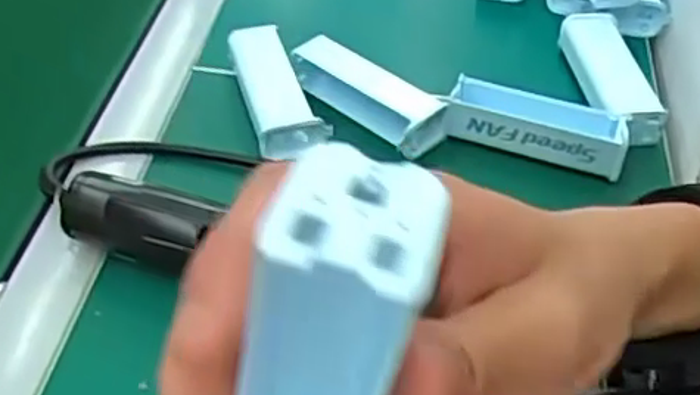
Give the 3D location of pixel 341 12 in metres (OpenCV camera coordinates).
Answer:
(-0.009, -0.194, 0.900)

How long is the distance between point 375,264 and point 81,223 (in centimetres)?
32.7

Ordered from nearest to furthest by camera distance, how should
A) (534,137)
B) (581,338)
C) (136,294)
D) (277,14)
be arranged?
1. (581,338)
2. (136,294)
3. (534,137)
4. (277,14)

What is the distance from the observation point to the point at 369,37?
909mm

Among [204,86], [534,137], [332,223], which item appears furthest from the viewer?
[204,86]

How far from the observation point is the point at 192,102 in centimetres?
56.3

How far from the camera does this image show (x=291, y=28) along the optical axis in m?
0.909

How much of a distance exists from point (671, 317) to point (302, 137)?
28.6 cm

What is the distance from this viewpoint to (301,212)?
5.27 inches

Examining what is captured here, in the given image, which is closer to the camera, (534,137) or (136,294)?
(136,294)

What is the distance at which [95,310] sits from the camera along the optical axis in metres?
0.412

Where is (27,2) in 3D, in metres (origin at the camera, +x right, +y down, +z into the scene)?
(-0.583, -0.353, 1.540)

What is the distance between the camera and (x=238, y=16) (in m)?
0.903

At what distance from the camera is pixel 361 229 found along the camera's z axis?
0.438 feet

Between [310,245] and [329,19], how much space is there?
79.7cm

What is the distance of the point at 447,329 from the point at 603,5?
45.8 cm

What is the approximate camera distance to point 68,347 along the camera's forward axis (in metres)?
0.399

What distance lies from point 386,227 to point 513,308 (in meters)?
0.059

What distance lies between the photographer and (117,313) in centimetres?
41.7

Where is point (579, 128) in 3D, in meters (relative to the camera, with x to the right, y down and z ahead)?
(0.127, -0.038, 0.480)

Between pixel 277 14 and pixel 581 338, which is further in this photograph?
pixel 277 14

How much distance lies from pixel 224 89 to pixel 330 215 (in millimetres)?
442

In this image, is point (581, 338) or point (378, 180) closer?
point (378, 180)
